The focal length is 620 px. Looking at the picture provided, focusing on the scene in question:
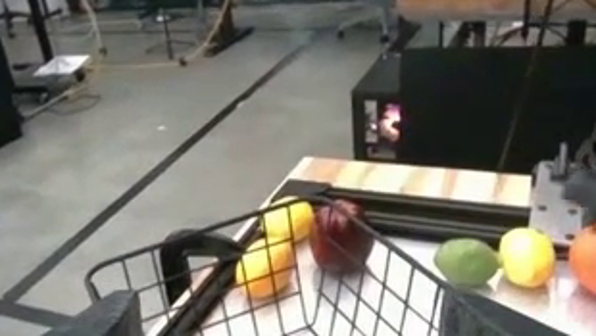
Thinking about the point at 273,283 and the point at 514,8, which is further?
the point at 514,8

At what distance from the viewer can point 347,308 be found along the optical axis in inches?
24.05

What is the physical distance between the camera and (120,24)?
5.853 metres

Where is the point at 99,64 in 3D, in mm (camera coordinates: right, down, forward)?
(-1609, -832, 4928)

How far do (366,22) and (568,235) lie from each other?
4.731m

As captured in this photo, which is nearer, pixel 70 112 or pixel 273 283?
pixel 273 283

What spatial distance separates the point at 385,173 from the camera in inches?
33.97

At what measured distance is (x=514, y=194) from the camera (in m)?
0.779

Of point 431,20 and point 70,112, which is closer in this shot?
point 431,20

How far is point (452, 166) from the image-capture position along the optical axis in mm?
1927

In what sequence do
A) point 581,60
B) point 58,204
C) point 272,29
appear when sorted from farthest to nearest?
point 272,29
point 58,204
point 581,60

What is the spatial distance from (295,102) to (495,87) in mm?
2059

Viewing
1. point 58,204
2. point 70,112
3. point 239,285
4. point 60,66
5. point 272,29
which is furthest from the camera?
point 272,29

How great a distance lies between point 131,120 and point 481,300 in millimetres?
3797

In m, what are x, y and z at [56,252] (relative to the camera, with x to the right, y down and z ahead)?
(-0.974, 0.339, 2.401)

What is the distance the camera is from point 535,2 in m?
1.866

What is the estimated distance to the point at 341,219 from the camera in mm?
639

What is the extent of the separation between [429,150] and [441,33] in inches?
15.79

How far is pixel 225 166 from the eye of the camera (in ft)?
9.919

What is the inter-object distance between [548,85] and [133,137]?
2366mm

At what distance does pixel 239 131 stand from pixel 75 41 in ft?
9.224

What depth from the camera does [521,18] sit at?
186.7 cm

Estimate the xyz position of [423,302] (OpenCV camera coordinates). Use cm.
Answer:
(12.0, 13.1, 61.0)
